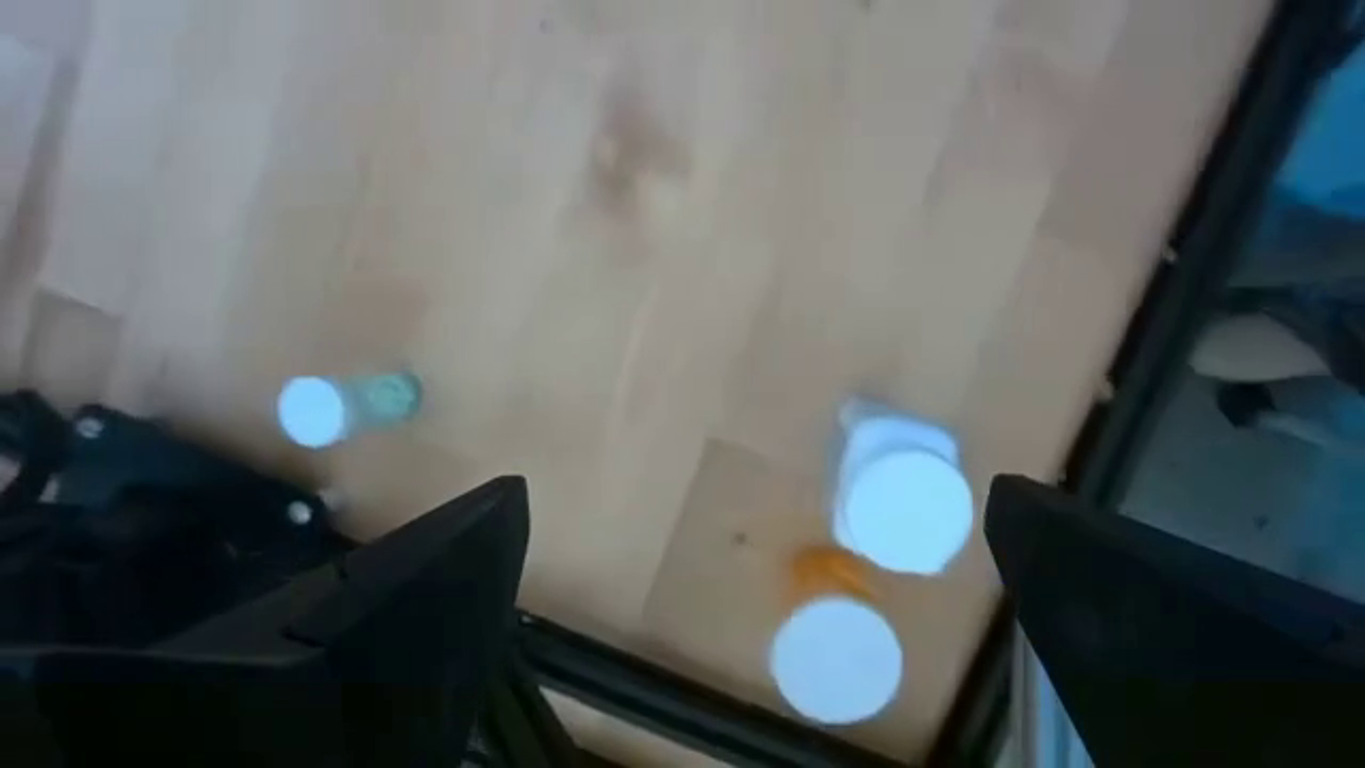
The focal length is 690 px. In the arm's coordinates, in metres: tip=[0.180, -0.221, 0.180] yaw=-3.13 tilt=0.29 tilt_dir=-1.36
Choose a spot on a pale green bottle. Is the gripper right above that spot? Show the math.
Pale green bottle: pixel (327, 406)
Where the gripper would land: (739, 406)
Gap right in the image ≈ -0.153 m
Gap up in the image ≈ 0.004 m
Image right, in the arm's axes = (cos(yaw), sin(yaw)) = (cos(-3.13), sin(-3.13)) = (-1.000, -0.012)
Image up, in the arm's axes = (-sin(yaw), cos(yaw)) = (0.012, -1.000)
Move = gap right × image right + gap up × image up = -0.153 × (-1.000, -0.012) + 0.004 × (0.012, -1.000) = (0.153, -0.002) m
Target = tip + move = (0.180, -0.221) + (0.153, -0.002) = (0.333, -0.223) m
Length of the move = √(0.153² + (-0.002)²) = 0.153 m
Lined up (within 0.02 m)? 0.153 ≥ 0.02, so no
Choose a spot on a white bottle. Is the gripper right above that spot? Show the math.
White bottle: pixel (907, 506)
Where the gripper would land: (739, 406)
Gap right in the image ≈ 0.052 m
Gap up in the image ≈ -0.025 m
Image right, in the arm's axes = (cos(yaw), sin(yaw)) = (cos(-3.13), sin(-3.13)) = (-1.000, -0.012)
Image up, in the arm's axes = (-sin(yaw), cos(yaw)) = (0.012, -1.000)
Move = gap right × image right + gap up × image up = 0.052 × (-1.000, -0.012) + (-0.025) × (0.012, -1.000) = (-0.052, 0.024) m
Target = tip + move = (0.180, -0.221) + (-0.052, 0.024) = (0.128, -0.197) m
Length of the move = √((-0.052)² + 0.024²) = 0.057 m
Lined up (within 0.02 m)? 0.057 ≥ 0.02, so no
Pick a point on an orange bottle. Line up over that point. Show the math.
Orange bottle: pixel (832, 656)
Where the gripper would land: (739, 406)
Gap right in the image ≈ 0.032 m
Gap up in the image ≈ -0.081 m
Image right, in the arm's axes = (cos(yaw), sin(yaw)) = (cos(-3.13), sin(-3.13)) = (-1.000, -0.012)
Image up, in the arm's axes = (-sin(yaw), cos(yaw)) = (0.012, -1.000)
Move = gap right × image right + gap up × image up = 0.032 × (-1.000, -0.012) + (-0.081) × (0.012, -1.000) = (-0.033, 0.081) m
Target = tip + move = (0.180, -0.221) + (-0.033, 0.081) = (0.147, -0.140) m
Length of the move = √((-0.033)² + 0.081²) = 0.087 m
Lined up to begin with (within 0.02 m)? 0.087 ≥ 0.02, so no
